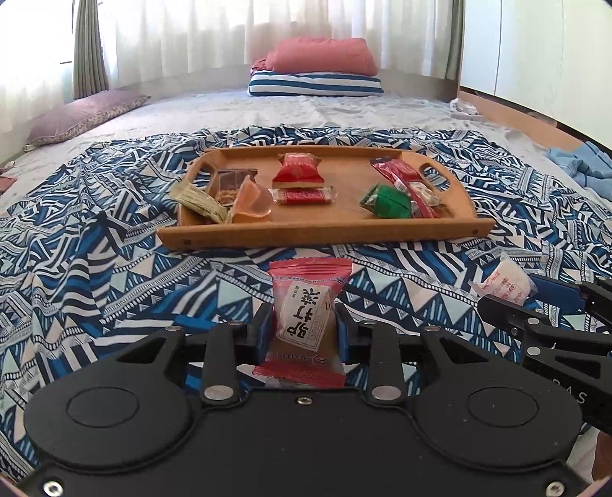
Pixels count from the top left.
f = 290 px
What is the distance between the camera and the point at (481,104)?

approx. 1.20 meters

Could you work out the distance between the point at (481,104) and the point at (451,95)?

approx. 0.39 meters

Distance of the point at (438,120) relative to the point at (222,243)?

approx. 0.95 meters

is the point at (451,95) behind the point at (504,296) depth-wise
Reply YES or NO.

YES

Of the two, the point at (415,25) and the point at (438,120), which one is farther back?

the point at (415,25)

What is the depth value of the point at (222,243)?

approx. 0.27 meters

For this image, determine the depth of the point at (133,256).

approx. 0.26 meters

